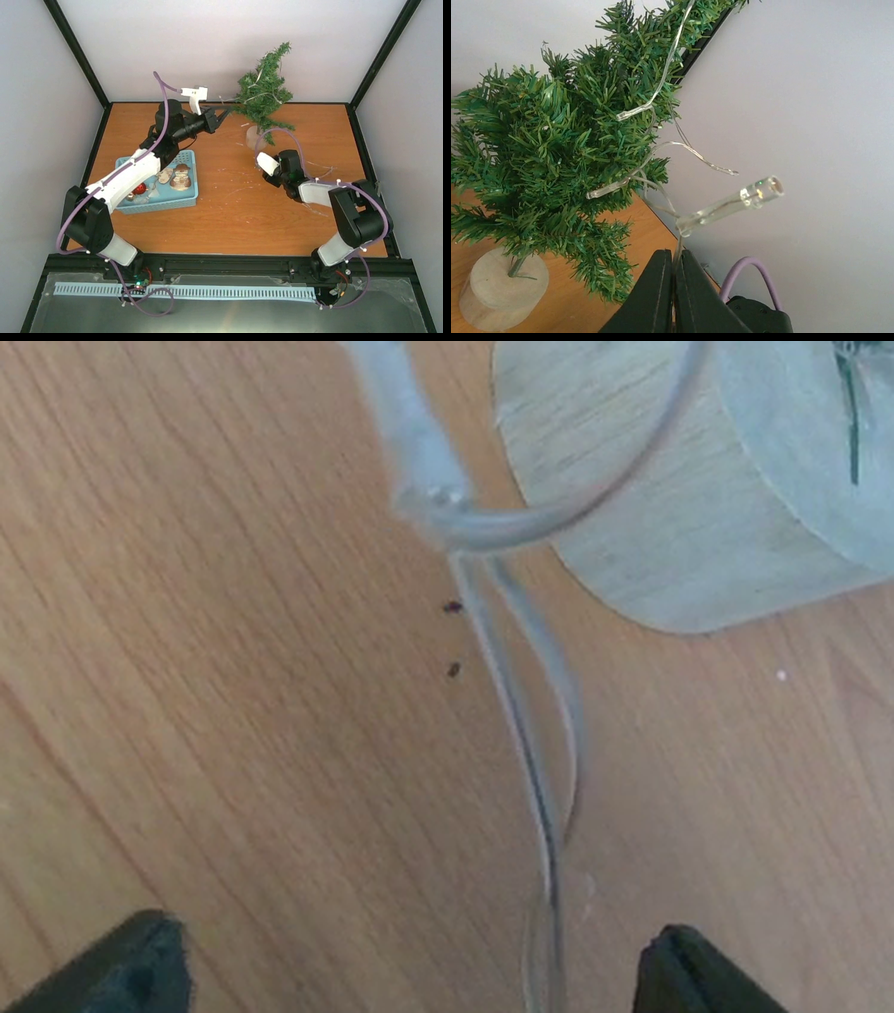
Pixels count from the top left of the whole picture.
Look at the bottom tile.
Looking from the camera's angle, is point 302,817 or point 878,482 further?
point 878,482

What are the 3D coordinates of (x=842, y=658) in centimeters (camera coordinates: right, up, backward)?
(10.4, 0.5, -25.1)

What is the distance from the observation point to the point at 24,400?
136mm

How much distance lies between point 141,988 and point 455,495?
0.378ft

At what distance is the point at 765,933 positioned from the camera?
8.28 inches

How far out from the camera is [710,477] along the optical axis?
165mm

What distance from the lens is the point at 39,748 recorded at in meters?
0.128

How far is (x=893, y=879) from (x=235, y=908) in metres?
0.179

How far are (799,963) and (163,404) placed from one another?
17.8 centimetres

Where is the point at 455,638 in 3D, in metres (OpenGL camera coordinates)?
(0.001, 0.007, -0.175)

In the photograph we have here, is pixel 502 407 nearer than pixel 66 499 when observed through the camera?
No

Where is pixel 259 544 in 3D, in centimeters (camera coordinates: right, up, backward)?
(-3.1, 2.2, -15.5)

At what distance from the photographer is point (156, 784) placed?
0.137 m

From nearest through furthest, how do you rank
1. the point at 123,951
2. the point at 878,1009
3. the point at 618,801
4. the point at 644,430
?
the point at 123,951 → the point at 644,430 → the point at 618,801 → the point at 878,1009

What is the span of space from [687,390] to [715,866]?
10.2 cm

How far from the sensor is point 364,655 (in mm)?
163

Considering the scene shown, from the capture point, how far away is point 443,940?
0.528 feet

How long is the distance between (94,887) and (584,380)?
0.122 meters

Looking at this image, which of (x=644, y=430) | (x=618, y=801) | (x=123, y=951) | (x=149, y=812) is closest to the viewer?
(x=123, y=951)

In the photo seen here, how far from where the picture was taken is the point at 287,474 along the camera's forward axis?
16.1cm

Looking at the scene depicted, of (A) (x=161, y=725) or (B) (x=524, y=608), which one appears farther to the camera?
(B) (x=524, y=608)

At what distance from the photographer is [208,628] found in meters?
0.147

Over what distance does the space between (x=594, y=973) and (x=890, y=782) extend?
11.8cm
